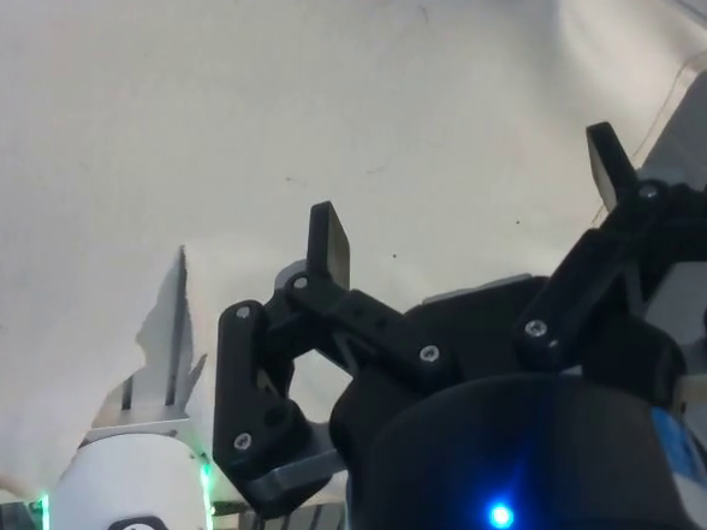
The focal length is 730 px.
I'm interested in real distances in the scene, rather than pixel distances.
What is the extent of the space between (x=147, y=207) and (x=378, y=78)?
20.3 cm

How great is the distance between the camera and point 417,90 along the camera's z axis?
578mm

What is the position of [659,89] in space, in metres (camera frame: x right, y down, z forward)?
(0.268, -0.154, 0.648)

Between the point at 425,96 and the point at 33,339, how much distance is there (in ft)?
1.248

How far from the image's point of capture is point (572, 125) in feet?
2.117

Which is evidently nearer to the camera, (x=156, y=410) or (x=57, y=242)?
(x=57, y=242)

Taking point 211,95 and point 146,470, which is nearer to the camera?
point 211,95

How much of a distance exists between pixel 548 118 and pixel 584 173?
8.7 cm

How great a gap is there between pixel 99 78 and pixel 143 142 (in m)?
0.056

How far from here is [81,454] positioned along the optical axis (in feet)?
2.340

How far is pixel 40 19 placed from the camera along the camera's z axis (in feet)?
1.516

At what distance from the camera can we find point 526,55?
581mm

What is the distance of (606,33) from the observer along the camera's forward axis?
1.929 ft

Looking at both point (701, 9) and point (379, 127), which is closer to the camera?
point (701, 9)

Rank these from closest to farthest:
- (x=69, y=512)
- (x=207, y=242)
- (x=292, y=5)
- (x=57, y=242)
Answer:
(x=292, y=5) < (x=57, y=242) < (x=207, y=242) < (x=69, y=512)

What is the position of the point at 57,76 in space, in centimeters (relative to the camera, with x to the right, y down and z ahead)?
(-19.3, -12.3, 48.7)

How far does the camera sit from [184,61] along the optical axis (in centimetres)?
50.6

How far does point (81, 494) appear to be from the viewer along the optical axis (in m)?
0.692

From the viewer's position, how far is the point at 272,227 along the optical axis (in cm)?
62.2

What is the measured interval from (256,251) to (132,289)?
0.351 feet

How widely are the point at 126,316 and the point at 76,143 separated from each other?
171 millimetres

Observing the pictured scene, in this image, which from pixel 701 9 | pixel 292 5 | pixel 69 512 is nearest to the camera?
pixel 701 9

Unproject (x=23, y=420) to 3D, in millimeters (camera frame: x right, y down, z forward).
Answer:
(-298, 140, 667)
